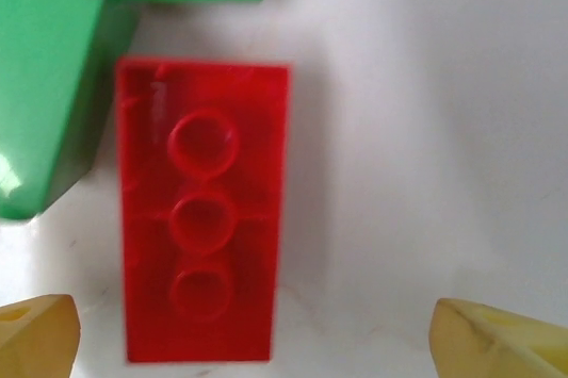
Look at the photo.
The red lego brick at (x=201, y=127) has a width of 3.1 cm.
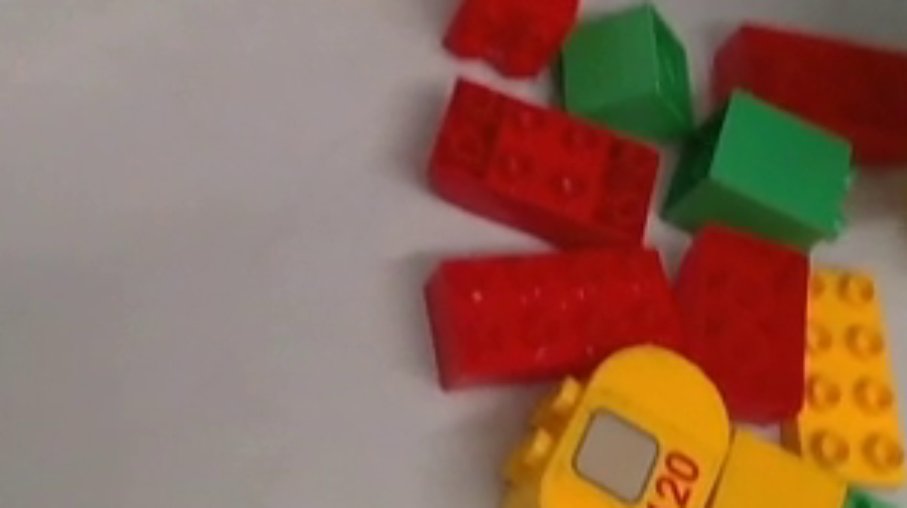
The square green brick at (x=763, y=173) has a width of 4.7 cm.
